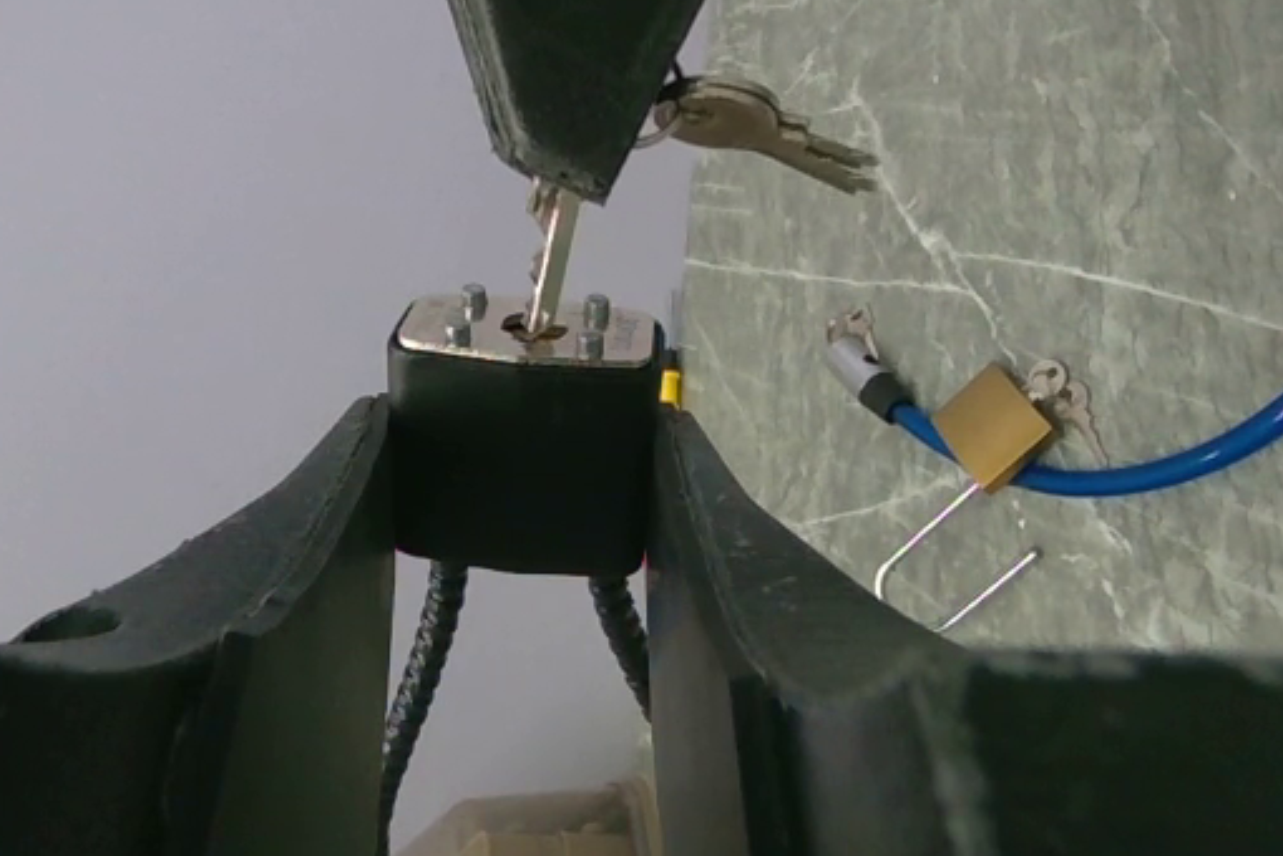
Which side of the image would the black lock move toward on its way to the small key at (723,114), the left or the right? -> right
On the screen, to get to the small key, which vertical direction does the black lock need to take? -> up
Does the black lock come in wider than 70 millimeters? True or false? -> false
